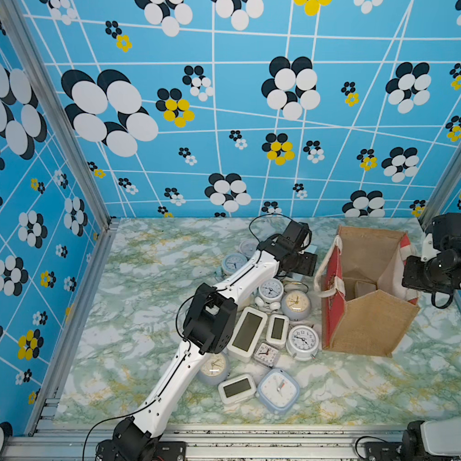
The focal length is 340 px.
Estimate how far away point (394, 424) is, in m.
0.804
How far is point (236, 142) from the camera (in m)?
1.035
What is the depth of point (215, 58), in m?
0.851
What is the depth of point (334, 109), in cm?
95.2
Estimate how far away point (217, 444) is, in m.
0.785
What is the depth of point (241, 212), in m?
1.241
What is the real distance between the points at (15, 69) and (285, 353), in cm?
96.4
